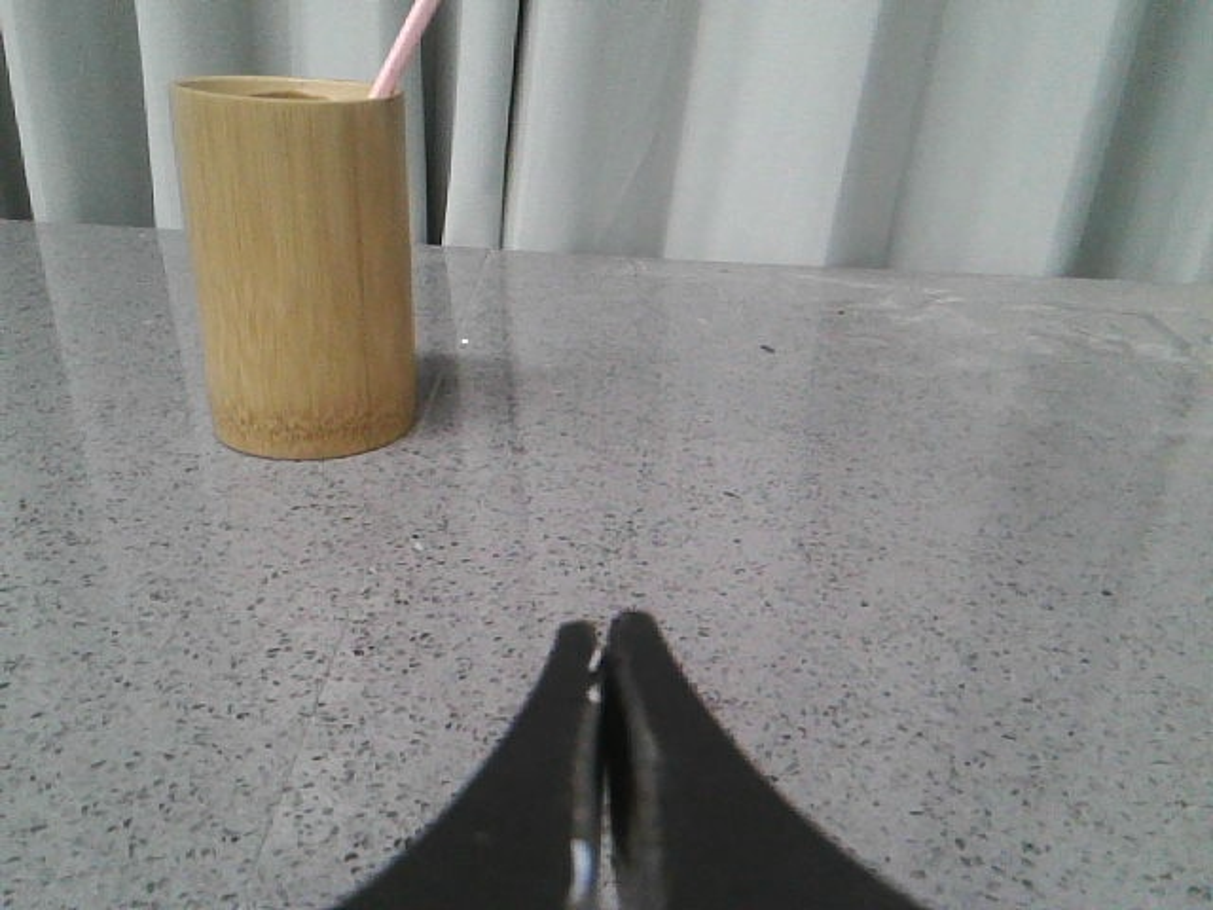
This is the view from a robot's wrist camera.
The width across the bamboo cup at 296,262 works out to 3 inches.
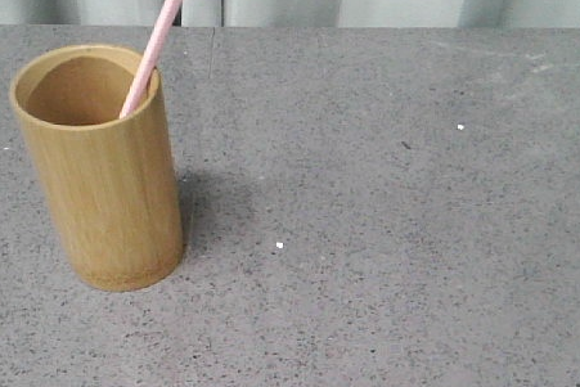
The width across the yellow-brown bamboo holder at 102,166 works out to 3 inches.
